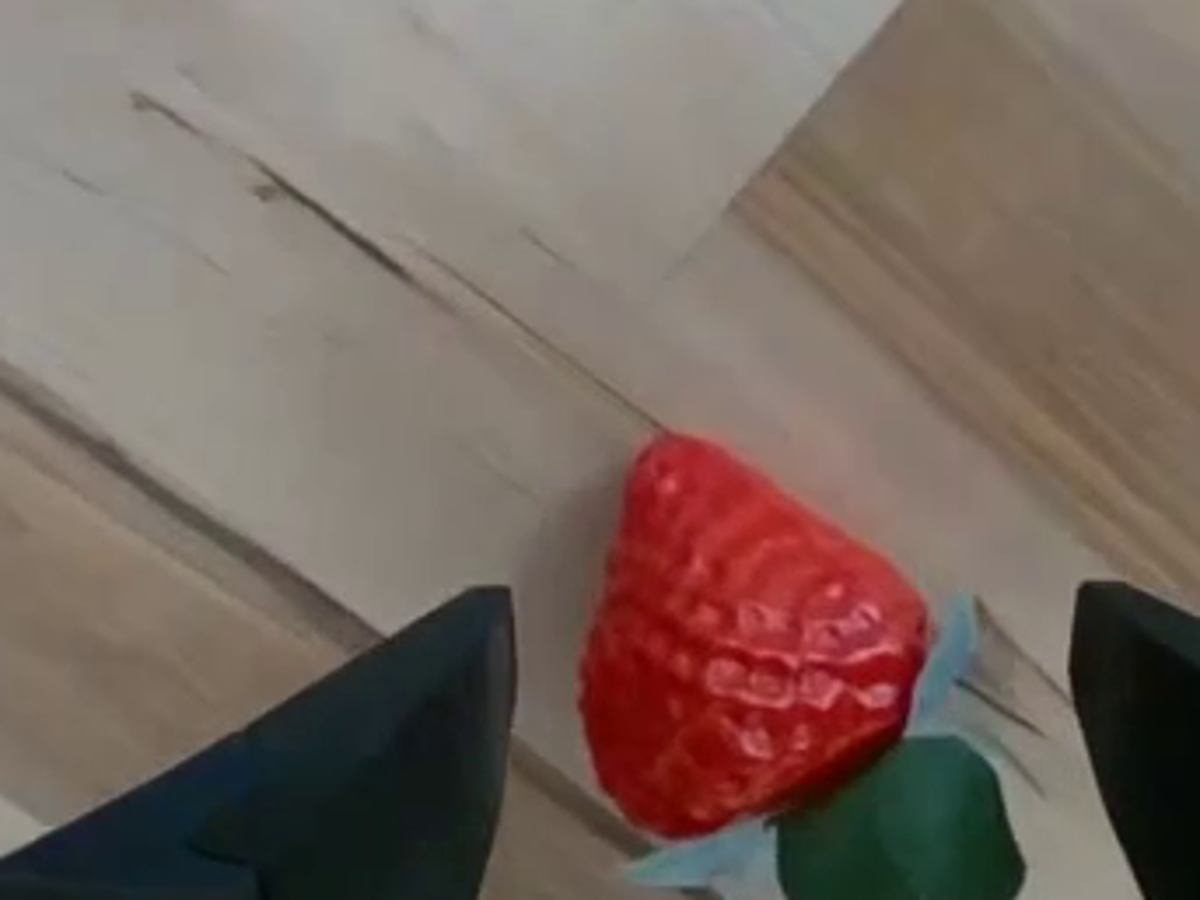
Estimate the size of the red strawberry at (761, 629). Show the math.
Physical span ≈ 2.8 cm
Opposite edges: (713, 826), (793, 500)
Span in the image = √((793 − 713)² + (826 − 500)²) = 336 px
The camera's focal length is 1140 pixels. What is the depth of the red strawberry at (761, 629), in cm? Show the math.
Distance from the camera = focal length × physical span ÷ span in the image = 1140 × 2.8 ÷ 336 = 9.5 cm
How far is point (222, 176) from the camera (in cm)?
10.7
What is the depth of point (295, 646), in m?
0.12
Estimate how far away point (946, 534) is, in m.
0.11
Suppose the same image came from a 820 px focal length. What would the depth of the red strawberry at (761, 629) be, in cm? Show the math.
Distance from the camera = focal length × physical span ÷ span in the image = 820 × 2.8 ÷ 336 = 6.8 cm
